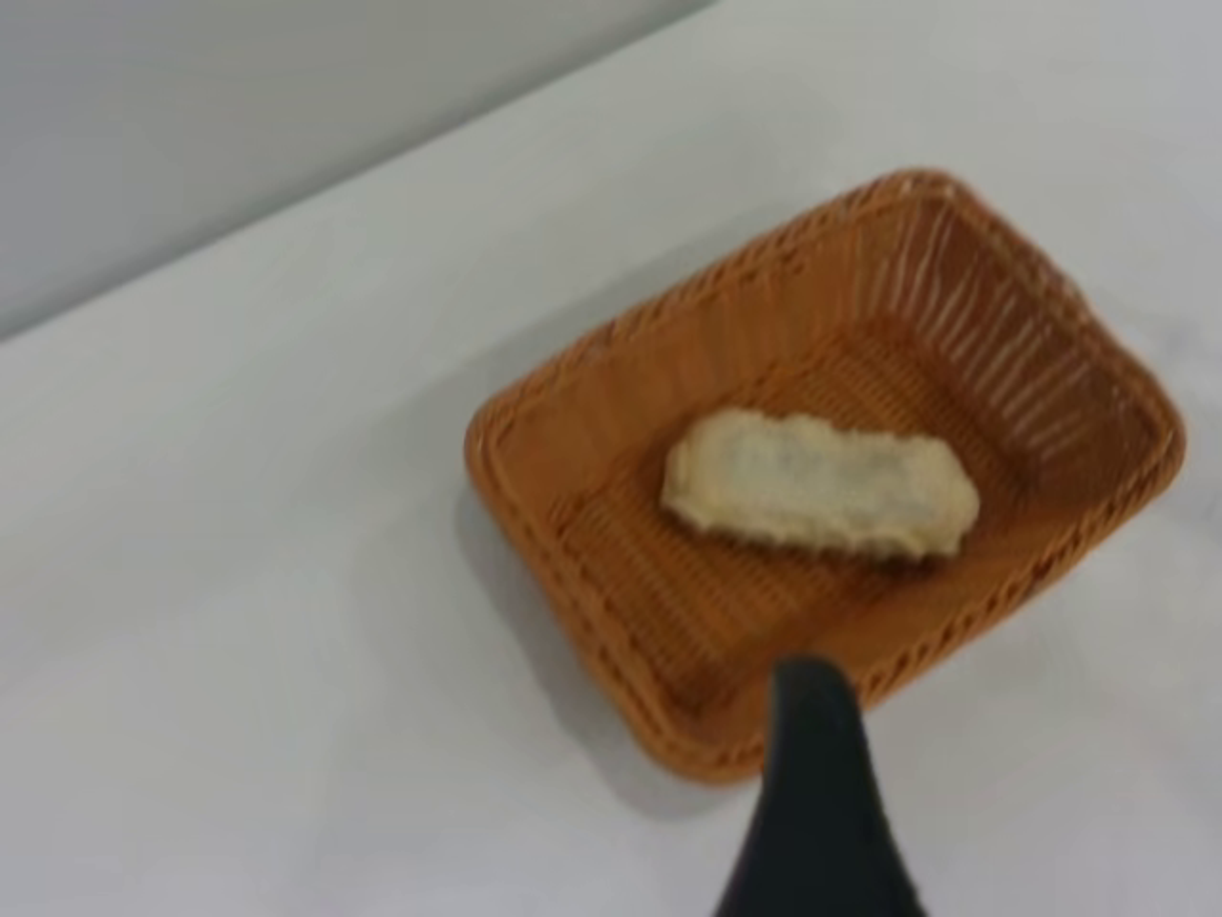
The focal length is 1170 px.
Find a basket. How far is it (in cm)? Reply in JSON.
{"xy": [898, 310], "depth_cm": 63.1}
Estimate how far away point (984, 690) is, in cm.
57.3
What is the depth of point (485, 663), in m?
0.560
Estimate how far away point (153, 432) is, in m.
0.598
